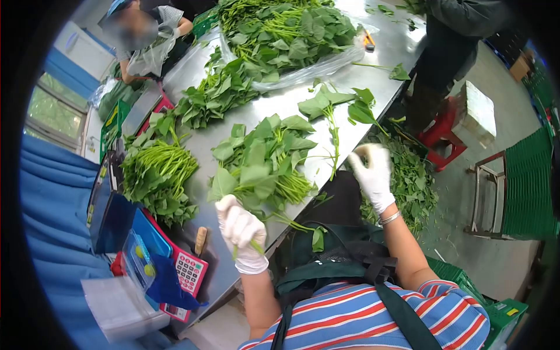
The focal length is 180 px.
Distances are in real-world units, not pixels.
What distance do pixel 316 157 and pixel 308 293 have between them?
319mm

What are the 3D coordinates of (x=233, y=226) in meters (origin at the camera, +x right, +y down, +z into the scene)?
(-0.088, 0.071, 0.246)

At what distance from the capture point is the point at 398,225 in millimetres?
318

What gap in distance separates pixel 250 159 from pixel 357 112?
30.5 cm

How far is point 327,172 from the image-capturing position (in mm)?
437

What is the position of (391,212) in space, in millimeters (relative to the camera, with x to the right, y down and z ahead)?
(200, 70, 321)

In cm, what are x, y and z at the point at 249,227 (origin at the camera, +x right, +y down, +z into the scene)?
(-6.6, 7.5, 25.7)

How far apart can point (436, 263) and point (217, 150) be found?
130.9cm

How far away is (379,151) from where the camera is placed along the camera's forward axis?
348mm

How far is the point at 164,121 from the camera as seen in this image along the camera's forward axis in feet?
1.675

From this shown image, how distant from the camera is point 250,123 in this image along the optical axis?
0.528 metres

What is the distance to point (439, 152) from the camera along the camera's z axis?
3.524ft

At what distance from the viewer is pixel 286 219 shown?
0.431 m

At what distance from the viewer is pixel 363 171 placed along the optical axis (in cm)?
33.9

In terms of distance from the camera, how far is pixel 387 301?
17.4 cm

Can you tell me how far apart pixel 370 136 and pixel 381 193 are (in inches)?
32.07

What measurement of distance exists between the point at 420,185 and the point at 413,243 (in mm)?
771

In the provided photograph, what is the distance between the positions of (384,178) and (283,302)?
0.299m
